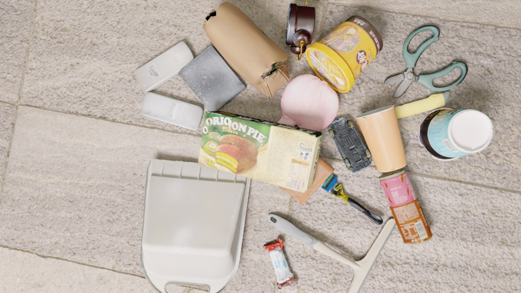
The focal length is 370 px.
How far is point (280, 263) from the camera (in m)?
0.78
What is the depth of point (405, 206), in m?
0.73
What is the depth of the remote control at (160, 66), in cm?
83.2
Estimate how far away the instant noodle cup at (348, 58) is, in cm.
75.2
